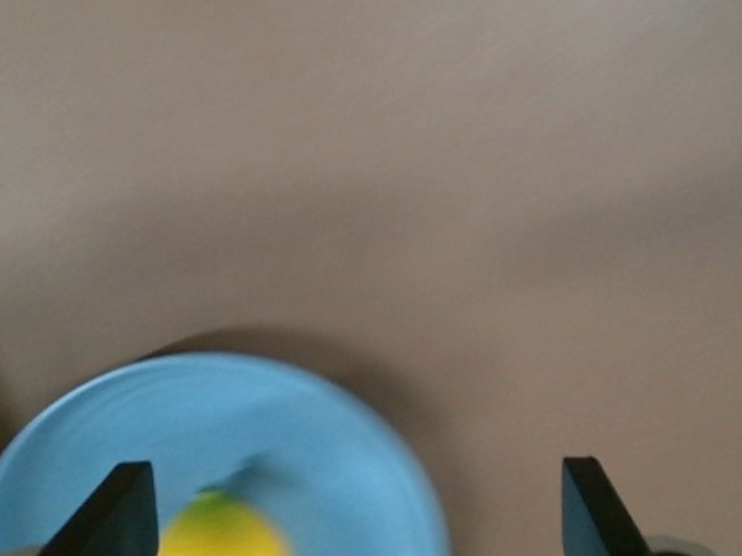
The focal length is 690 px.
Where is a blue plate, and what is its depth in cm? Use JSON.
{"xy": [302, 449], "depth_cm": 30.9}
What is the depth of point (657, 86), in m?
0.294
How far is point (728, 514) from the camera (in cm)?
32.5
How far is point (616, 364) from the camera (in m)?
0.313
